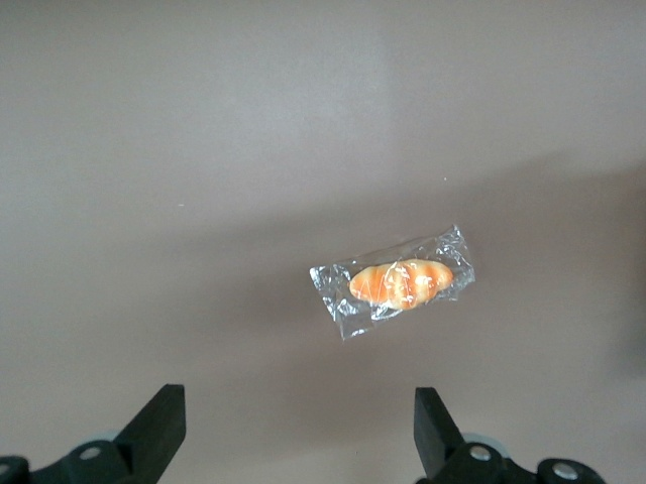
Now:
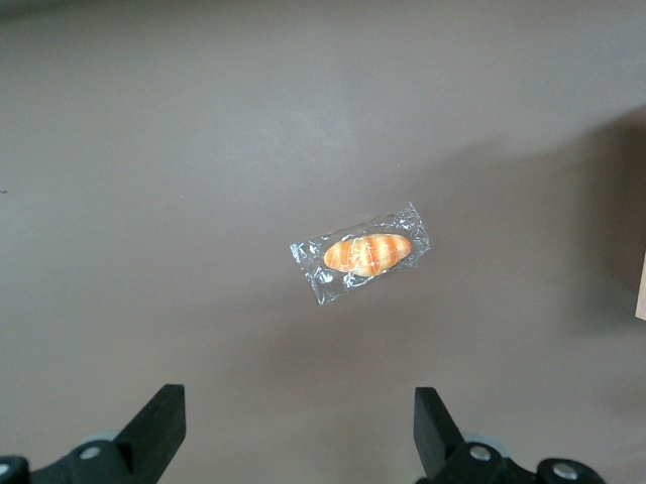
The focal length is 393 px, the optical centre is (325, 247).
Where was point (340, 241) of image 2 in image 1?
[371, 267]
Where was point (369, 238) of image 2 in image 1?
[406, 267]
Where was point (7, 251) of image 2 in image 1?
out of view
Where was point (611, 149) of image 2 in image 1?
out of view
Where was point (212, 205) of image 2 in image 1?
[217, 218]
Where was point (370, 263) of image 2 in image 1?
[406, 297]
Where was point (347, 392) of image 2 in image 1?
[366, 432]
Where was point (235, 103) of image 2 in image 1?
[250, 92]
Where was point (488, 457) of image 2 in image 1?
on the gripper
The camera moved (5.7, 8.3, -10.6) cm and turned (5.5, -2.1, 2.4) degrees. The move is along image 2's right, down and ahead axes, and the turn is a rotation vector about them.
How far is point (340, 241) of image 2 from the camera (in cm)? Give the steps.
In image 1: (371, 267)
Lens distortion: small
Corrected for the turn = (371, 267) rotated by (-5.5, 2.1, -2.4) degrees = (388, 303)
Disparity in y = 303 − 241 = 62 px
Pixels from centre = 303 − 247 = 56 px
Depth = (focal length × move down − pixels from centre × move ahead) ÷ disparity = (393 × 8.3 − 56 × (-10.6)) ÷ 62 = (3261.9 − (-593.6)) ÷ 62 = 3855.5 ÷ 62 = 62.2 cm
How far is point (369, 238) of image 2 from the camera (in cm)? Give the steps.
In image 1: (406, 267)
Lens distortion: small
Corrected for the turn = (406, 267) rotated by (-5.5, 2.1, -2.4) degrees = (424, 302)
Disparity in y = 302 − 238 = 64 px
Pixels from centre = 302 − 247 = 55 px
Depth = (focal length × move down − pixels from centre × move ahead) ÷ disparity = (393 × 8.3 − 55 × (-10.6)) ÷ 64 = (3261.9 − (-583)) ÷ 64 = 3844.9 ÷ 64 = 60.1 cm
